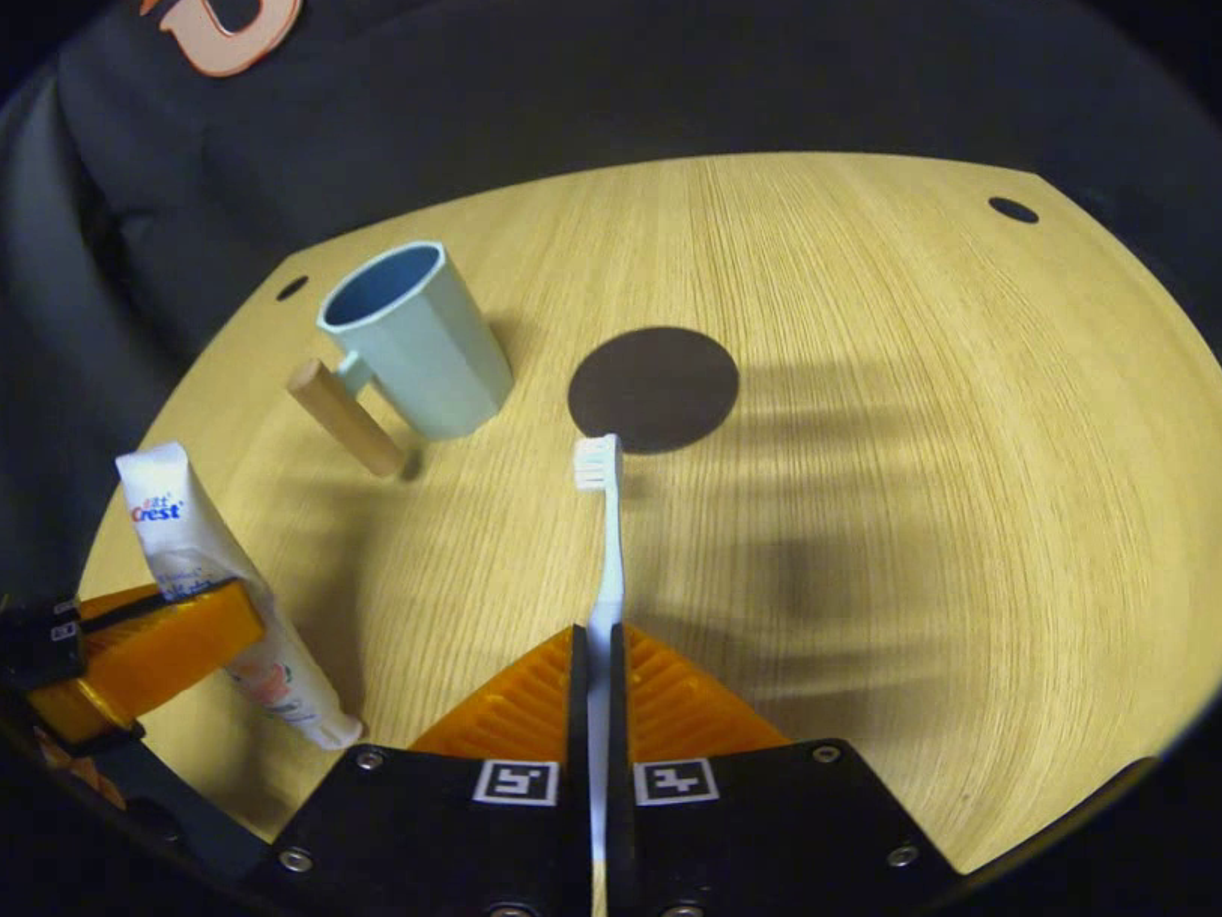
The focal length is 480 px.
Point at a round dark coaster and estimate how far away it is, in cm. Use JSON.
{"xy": [656, 385], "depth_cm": 25.9}
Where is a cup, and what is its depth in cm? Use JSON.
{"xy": [402, 320], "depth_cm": 20.5}
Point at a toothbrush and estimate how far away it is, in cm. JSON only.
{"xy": [595, 453], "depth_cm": 18.9}
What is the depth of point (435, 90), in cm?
38.8
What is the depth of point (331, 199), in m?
0.54
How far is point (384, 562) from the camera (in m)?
0.23
